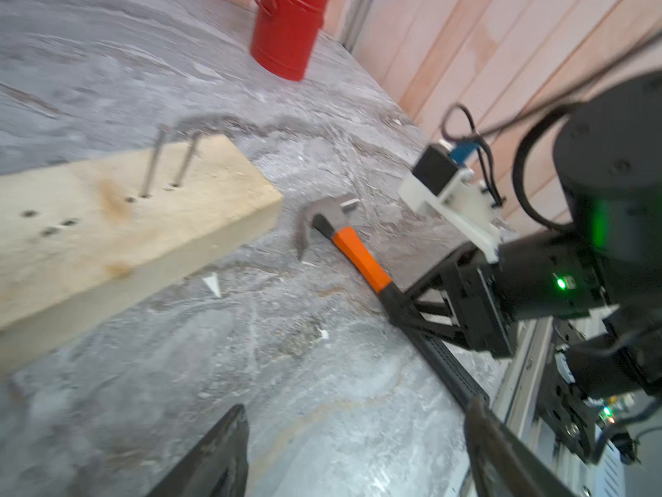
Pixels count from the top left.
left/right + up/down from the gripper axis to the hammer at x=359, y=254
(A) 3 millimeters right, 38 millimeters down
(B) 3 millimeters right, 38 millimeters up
A
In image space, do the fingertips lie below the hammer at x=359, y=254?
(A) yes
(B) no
A
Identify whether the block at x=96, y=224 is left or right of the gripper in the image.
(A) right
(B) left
B
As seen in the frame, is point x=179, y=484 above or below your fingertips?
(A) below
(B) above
A
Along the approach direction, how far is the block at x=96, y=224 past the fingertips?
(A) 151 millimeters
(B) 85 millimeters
B
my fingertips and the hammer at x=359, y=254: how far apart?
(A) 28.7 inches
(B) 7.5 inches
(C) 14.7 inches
B
